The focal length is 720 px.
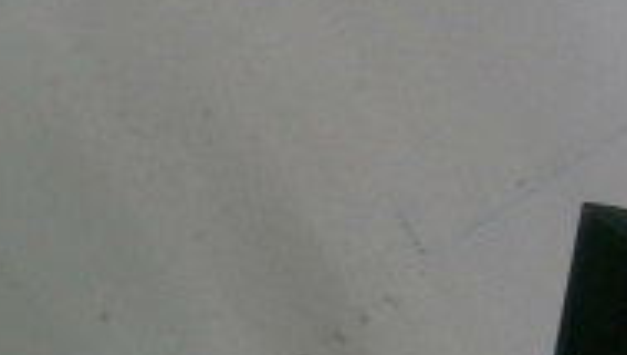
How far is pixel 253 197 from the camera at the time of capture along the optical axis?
200mm

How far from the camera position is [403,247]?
0.676 ft

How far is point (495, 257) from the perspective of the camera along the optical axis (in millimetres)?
210

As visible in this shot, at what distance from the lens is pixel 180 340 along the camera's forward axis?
7.80 inches

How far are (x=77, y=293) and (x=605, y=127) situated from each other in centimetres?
15.1

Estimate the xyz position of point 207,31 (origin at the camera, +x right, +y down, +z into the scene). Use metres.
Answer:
(-0.029, -0.040, 0.197)

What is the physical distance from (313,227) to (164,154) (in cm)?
4.6

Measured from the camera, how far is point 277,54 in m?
0.20

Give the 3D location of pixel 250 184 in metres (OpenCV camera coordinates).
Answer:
(-0.018, 0.002, 0.200)

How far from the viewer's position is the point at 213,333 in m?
0.20

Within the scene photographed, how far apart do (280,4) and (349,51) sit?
23 mm

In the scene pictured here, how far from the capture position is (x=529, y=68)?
21.0 cm

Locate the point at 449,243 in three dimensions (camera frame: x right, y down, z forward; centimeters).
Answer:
(3.6, 1.8, 20.8)

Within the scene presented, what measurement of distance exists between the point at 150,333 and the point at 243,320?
26mm

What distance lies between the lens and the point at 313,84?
0.20m

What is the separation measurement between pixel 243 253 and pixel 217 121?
0.04m

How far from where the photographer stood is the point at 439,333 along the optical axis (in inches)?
8.19

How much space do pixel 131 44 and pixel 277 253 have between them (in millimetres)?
70
